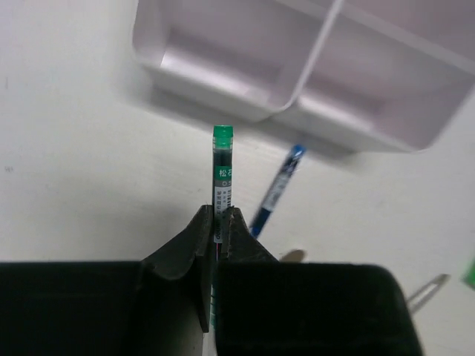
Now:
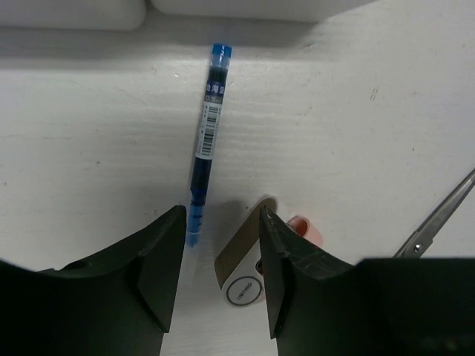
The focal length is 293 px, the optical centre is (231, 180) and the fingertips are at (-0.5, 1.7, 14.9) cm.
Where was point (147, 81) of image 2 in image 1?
[249, 152]
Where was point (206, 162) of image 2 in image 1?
[268, 213]
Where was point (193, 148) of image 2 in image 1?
[261, 201]
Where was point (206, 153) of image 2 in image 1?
[270, 206]
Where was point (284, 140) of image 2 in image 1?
[317, 215]
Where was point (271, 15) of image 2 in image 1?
[332, 140]
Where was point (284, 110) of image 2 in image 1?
[323, 196]
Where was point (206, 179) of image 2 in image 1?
[263, 224]
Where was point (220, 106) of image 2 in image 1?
[288, 181]
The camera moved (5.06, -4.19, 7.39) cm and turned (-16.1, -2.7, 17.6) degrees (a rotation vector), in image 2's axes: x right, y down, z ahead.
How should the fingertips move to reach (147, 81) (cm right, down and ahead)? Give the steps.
In image 1: (249, 152)
Lens distortion: small
Without the rotation = (249, 152) rotated by (16.1, 2.7, -17.6) degrees = (241, 59)
Parallax in x = 241 - 147 = 94 px
Pixels from centre = 241 - 231 = 10 px
Depth = (focal length × move right - pixels from centre × move ahead) / parallax = (293 × 5.06 - 10 × 7.39) / 94 = (1482.58 - 73.9) / 94 = 1408.68 / 94 = 15.0 cm
Right of the camera = (x - centre x) × depth / focal length = (147 - 231) × 15.0 / 293 = -4.3 cm
Down from the camera = (y - centre y) × depth / focal length = (81 - 180) × 15.0 / 293 = -5.1 cm
Offset = (right, down, depth) - fingertips = (-4.3, -5.1, 15.0) - (-0.5, 1.7, 14.9) = (-3.8, -6.8, 0.1) cm
Is that point where the fingertips would close? no
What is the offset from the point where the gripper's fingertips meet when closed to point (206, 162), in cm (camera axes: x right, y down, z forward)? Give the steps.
In image 1: (268, 213)
Lens distortion: small
Without the rotation = (268, 213) rotated by (16.1, 2.7, -17.6) degrees = (278, 116)
Parallax in x = 278 - 206 = 72 px
Pixels from centre = 278 - 231 = 47 px
Depth = (focal length × move right - pixels from centre × move ahead) / parallax = (293 × 5.06 - 47 × 7.39) / 72 = (1482.58 - 347.33) / 72 = 1135.25 / 72 = 15.8 cm
Right of the camera = (x - centre x) × depth / focal length = (206 - 231) × 15.8 / 293 = -1.3 cm
Down from the camera = (y - centre y) × depth / focal length = (162 - 180) × 15.8 / 293 = -1.0 cm
Offset = (right, down, depth) - fingertips = (-1.3, -1.0, 15.8) - (-0.5, 1.7, 14.9) = (-0.8, -2.7, 0.9) cm
Is that point where the fingertips would close? no
